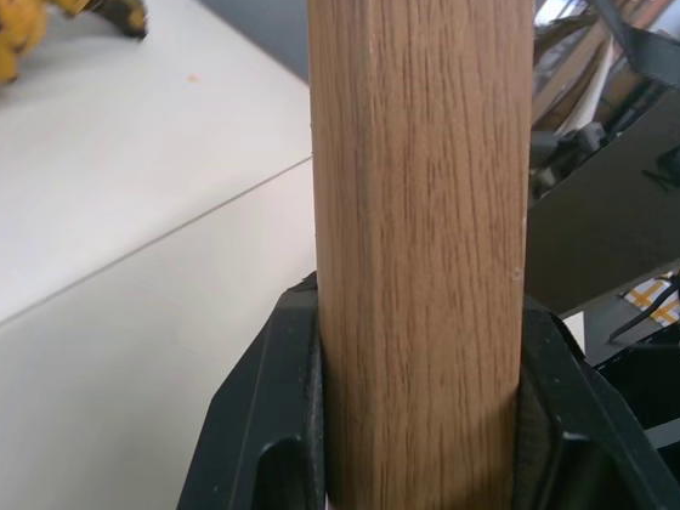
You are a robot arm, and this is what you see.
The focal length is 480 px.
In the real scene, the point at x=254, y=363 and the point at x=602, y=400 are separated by 4.6 cm, point to point.
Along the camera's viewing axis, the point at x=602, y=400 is 6.0 cm out.
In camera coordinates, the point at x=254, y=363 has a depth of 6.8 cm.
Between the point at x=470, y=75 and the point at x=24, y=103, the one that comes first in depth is the point at x=470, y=75.
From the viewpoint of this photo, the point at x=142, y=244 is 33.8 cm away.
